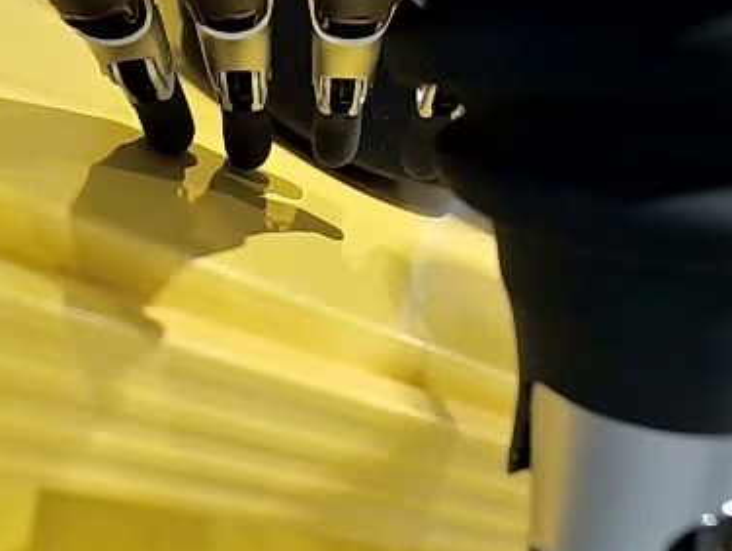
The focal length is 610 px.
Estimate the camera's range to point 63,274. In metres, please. 0.102
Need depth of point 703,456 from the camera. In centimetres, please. 6.8
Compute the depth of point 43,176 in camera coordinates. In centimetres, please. 10.7
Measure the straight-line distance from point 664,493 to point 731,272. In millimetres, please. 28
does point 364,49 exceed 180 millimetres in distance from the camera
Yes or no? No
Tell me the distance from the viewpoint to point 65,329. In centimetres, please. 9.8
